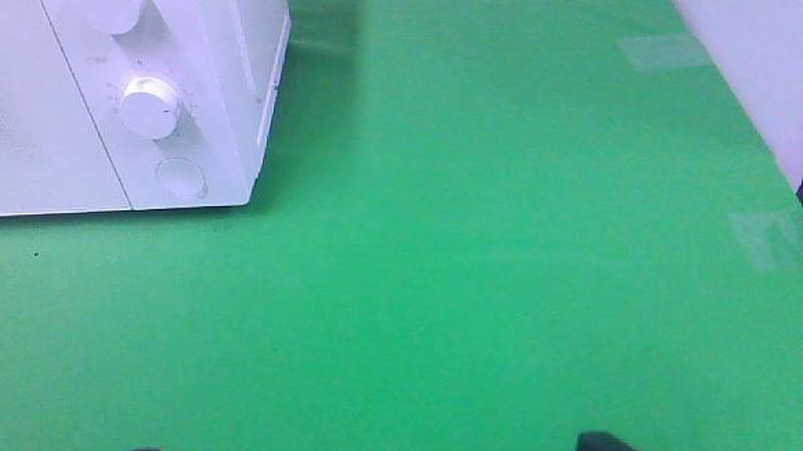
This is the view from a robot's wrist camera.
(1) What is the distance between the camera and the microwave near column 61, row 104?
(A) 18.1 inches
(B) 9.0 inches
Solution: (A)
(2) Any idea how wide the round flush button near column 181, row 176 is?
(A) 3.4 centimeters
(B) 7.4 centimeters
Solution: (A)
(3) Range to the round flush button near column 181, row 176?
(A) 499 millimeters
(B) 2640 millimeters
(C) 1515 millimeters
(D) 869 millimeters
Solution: (A)
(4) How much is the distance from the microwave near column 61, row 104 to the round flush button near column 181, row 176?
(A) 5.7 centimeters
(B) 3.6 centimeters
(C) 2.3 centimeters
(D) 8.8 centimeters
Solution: (D)
